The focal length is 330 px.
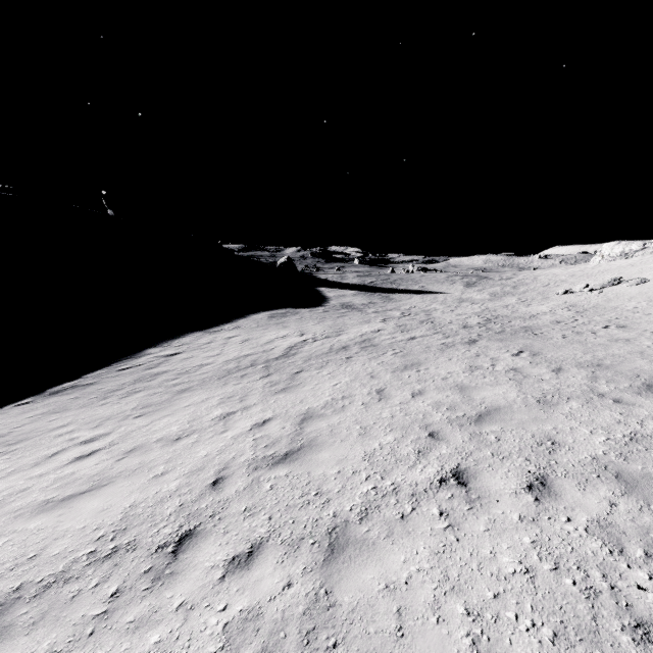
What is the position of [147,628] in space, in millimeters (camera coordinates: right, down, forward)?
(-1900, 3200, 3465)

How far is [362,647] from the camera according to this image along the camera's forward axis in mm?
2973

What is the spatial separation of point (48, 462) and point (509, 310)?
25.3m

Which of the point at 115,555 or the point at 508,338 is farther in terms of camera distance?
the point at 508,338

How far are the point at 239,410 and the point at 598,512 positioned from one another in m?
7.89

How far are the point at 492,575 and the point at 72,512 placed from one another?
21.4 feet

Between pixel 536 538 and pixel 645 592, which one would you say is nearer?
pixel 645 592

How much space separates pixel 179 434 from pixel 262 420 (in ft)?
7.01

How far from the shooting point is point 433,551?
12.6ft

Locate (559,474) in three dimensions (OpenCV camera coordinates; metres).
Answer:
(3.47, 2.21, 4.86)

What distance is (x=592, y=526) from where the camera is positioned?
12.7ft

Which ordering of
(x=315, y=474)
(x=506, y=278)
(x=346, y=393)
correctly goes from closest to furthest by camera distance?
(x=315, y=474) → (x=346, y=393) → (x=506, y=278)

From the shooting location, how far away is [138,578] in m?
4.11

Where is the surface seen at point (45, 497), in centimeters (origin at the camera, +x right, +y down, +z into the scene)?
(-537, 326, 623)

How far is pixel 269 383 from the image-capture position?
11.4 m

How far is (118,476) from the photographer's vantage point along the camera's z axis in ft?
21.7

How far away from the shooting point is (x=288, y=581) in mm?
3762

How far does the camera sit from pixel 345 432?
279 inches

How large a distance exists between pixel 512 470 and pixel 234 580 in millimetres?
4234

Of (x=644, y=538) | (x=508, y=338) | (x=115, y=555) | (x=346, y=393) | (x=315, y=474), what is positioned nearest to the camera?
(x=644, y=538)

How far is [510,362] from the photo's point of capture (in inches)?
407

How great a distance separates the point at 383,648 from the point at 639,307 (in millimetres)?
23389

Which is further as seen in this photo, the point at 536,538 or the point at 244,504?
the point at 244,504
